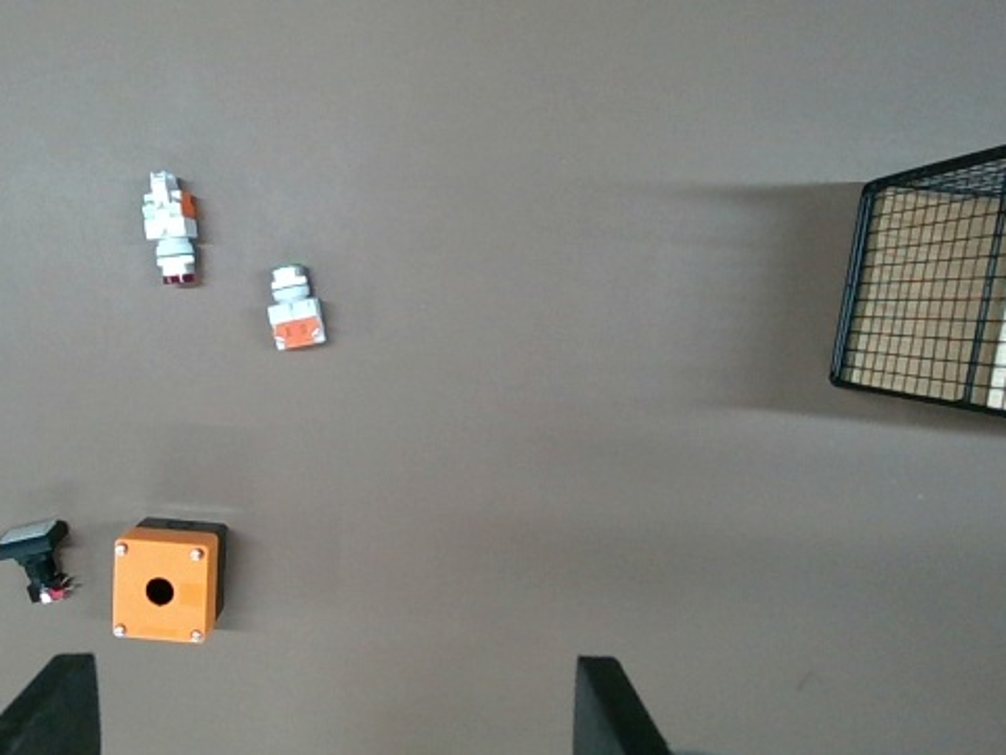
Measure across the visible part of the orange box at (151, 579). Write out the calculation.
True span ~ 8.1 cm
Opposite edges: (113, 577), (222, 584)
Apparent span = sqrt((222 - 113)**2 + (584 - 577)**2) = 109 px
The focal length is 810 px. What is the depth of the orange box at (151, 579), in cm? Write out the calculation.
Depth = focal length * true span / apparent span = 810 * 8.1 / 109 = 60.2 cm
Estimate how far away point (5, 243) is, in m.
0.645
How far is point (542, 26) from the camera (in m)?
0.610
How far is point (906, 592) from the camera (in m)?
0.649
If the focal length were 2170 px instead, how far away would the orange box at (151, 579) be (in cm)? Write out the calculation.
Depth = focal length * true span / apparent span = 2170 * 8.1 / 109 = 161.3 cm
